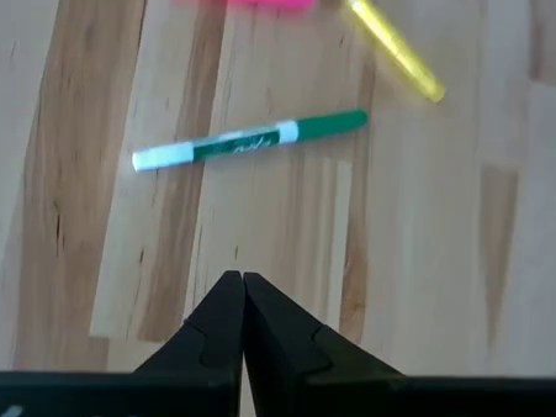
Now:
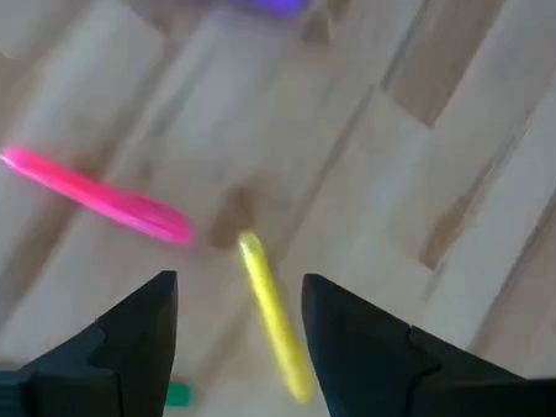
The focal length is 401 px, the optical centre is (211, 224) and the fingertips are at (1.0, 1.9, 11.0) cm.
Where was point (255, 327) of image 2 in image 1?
[380, 57]
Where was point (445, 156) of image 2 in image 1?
out of view
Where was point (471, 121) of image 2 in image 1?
out of view
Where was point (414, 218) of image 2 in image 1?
out of view
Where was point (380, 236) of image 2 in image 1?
out of view
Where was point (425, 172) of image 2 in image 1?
out of view
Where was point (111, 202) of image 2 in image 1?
out of view
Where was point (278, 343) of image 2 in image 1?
[402, 60]
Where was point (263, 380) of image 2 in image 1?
[403, 95]
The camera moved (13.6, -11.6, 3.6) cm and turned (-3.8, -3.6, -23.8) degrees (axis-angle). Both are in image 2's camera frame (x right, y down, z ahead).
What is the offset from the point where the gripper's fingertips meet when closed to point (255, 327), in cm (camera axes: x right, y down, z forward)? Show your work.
Same point in image 1: (380, 57)
Lens distortion: small
Without the rotation = (380, 57) rotated by (3.8, 3.6, 23.8) degrees = (477, 113)
Parallax in x = 477 - 255 = 222 px
Pixels from centre = 477 - 211 = 266 px
Depth = (focal length * move right - pixels from centre * move ahead) / parallax = (401 * 13.6 - 266 * 3.6) / 222 = (5453.6 - 957.6) / 222 = 4496 / 222 = 20.3 cm
Right of the camera = (x - centre x) * depth / focal length = (255 - 211) * 20.3 / 401 = 2.2 cm
Down from the camera = (y - centre y) * depth / focal length = (327 - 224) * 20.3 / 401 = 5.2 cm
From the fingertips = (right, down, depth) - fingertips = (2.2, 5.2, 20.3) - (1.0, 1.9, 11.0) = (1.2, 3.3, 9.3) cm
Between the fingers? no
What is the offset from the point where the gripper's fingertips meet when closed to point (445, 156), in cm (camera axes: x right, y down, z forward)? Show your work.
Same point in image 1: out of view, so can't triangulate
Estimated depth ~ 21.4 cm
Right of the camera = (x - centre x) * depth / focal length = (445 - 211) * 21.4 / 401 = 12.5 cm
Down from the camera = (y - centre y) * depth / focal length = (156 - 224) * 21.4 / 401 = -3.6 cm
From the fingertips = (right, down, depth) - fingertips = (12.5, -3.6, 21.4) - (1.0, 1.9, 11.0) = (11.5, -5.5, 10.4) cm
Between the fingers? no
